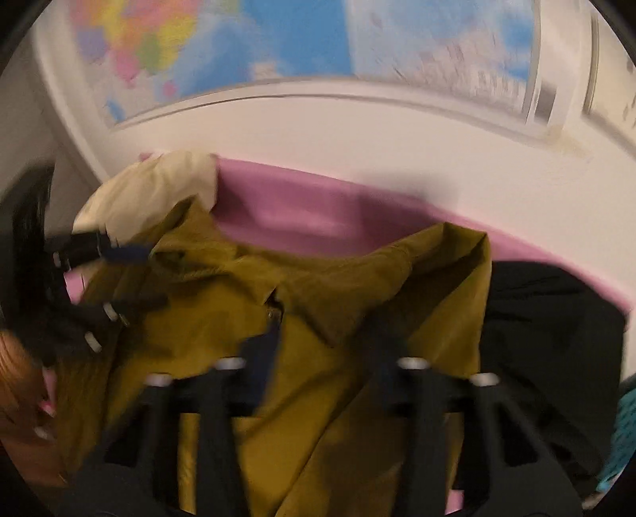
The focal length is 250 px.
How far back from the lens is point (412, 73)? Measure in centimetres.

12.0cm or so.

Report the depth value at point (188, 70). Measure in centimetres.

The depth is 18.4cm.

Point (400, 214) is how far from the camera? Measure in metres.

Approximately 0.222m.

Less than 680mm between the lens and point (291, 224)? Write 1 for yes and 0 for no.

1

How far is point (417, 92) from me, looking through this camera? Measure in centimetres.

Around 13.0cm.

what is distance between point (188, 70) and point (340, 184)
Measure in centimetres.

approx 22.5cm

